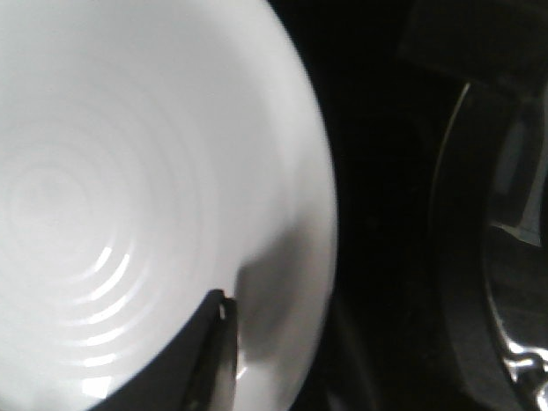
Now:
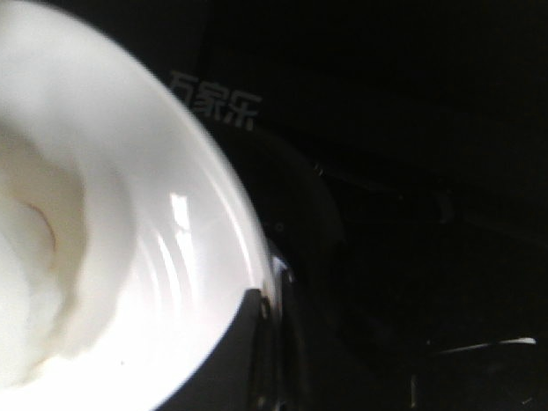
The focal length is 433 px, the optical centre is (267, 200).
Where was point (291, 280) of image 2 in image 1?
on the gripper
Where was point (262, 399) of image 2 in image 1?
on the gripper
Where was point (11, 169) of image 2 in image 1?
out of view
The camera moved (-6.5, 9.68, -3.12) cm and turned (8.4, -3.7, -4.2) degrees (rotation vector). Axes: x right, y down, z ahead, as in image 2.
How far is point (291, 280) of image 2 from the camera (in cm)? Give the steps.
Match in image 1: it moves with the camera, so can't triangulate
Depth: about 11.1 cm
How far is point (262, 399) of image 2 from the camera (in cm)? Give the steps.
Match in image 1: it moves with the camera, so can't triangulate
Depth: about 7.5 cm
